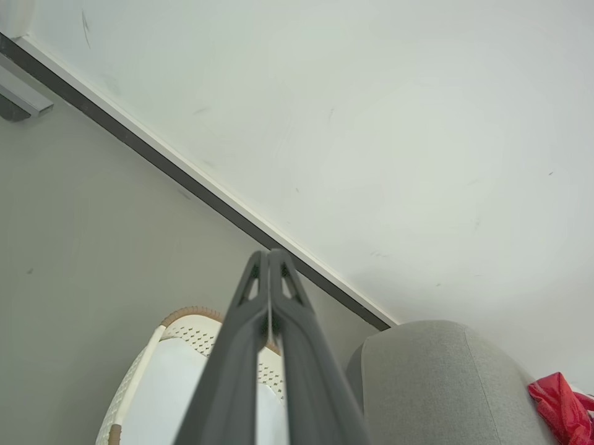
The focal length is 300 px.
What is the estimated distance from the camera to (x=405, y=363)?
0.615 metres

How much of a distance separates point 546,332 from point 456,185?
0.643 meters

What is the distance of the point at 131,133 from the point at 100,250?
1.008ft

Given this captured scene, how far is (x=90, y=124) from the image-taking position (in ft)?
2.125

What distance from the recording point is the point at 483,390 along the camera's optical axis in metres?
0.525

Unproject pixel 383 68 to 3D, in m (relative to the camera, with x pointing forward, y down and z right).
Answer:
(0.576, -0.279, 0.155)

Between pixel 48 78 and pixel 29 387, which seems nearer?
pixel 29 387

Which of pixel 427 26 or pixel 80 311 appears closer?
pixel 80 311

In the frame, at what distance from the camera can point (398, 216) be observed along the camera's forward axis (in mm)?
761

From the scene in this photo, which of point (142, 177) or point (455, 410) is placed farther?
point (142, 177)

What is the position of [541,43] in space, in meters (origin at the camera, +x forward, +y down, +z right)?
(0.538, -0.297, 0.404)

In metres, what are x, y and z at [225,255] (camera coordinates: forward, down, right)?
(0.731, 0.082, -0.176)

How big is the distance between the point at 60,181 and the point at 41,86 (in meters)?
0.263

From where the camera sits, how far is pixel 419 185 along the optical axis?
2.326 ft

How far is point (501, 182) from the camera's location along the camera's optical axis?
68.9cm

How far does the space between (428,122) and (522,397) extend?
533mm

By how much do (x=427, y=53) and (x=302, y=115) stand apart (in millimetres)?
240

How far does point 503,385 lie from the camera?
546mm

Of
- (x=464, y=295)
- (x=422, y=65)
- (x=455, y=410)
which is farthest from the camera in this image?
(x=464, y=295)

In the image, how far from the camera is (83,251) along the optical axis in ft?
1.600

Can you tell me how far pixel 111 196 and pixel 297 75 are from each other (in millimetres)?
445

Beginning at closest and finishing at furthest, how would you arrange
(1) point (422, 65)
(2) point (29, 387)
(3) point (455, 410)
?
1. (2) point (29, 387)
2. (3) point (455, 410)
3. (1) point (422, 65)

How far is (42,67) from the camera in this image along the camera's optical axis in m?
0.587
